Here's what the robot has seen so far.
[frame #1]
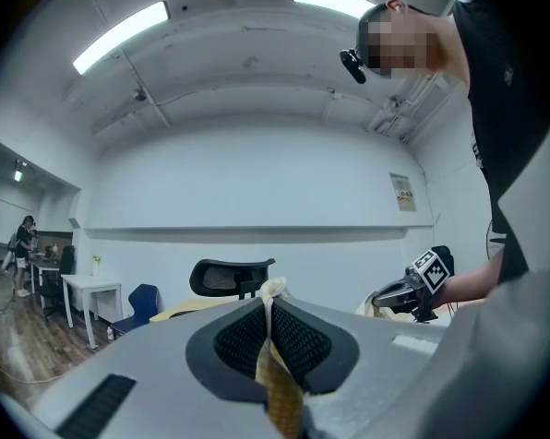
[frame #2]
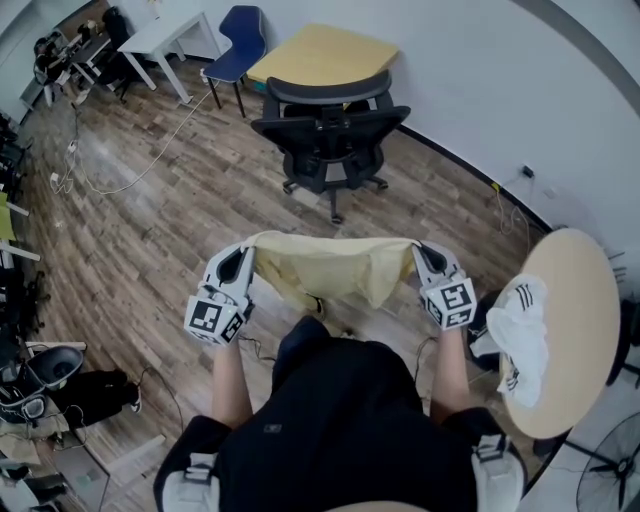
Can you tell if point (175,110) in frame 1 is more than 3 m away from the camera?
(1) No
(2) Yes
1
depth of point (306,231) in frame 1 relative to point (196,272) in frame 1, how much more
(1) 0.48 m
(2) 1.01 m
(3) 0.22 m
2
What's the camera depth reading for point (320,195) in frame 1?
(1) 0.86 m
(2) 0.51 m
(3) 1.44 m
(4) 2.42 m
3
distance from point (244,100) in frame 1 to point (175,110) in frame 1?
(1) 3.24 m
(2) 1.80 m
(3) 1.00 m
3
